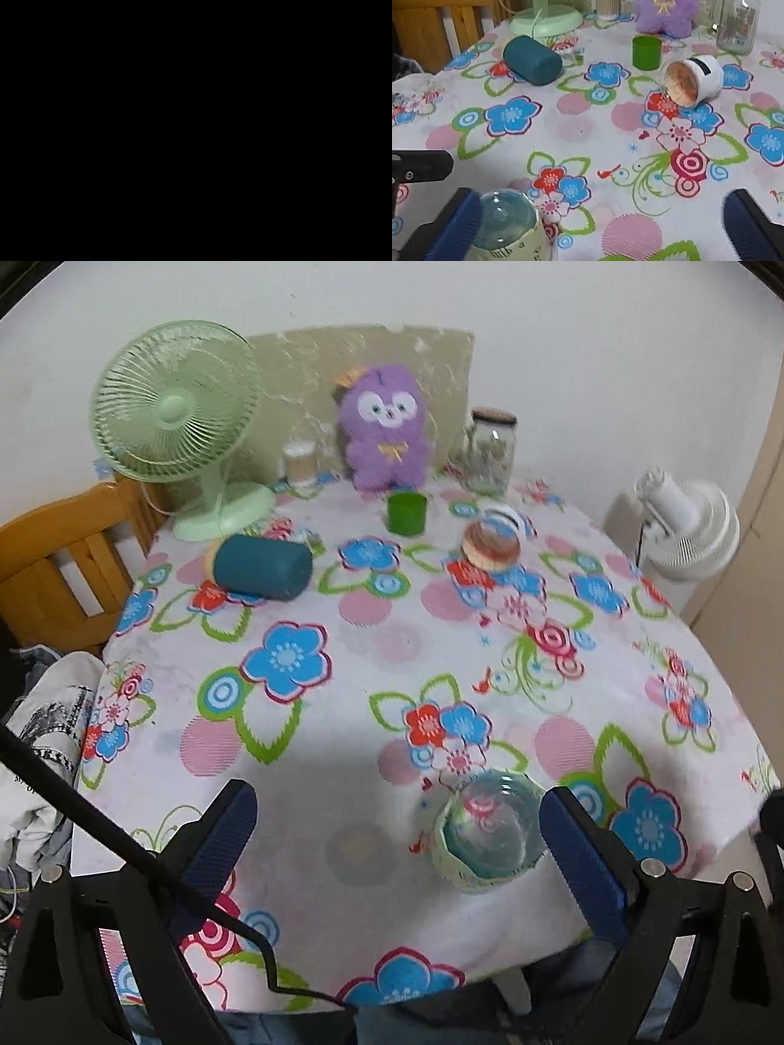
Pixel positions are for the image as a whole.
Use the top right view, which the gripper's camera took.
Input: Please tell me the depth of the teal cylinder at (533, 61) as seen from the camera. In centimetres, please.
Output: ~48.7 centimetres
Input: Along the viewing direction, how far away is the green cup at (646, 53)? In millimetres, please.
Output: ~524 millimetres
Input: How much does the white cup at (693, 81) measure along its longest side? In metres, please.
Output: ~0.091 metres
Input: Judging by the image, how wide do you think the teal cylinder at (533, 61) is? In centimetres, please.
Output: ~6.9 centimetres
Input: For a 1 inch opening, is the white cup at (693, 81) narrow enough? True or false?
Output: False
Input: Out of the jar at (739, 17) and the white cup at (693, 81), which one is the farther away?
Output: The jar
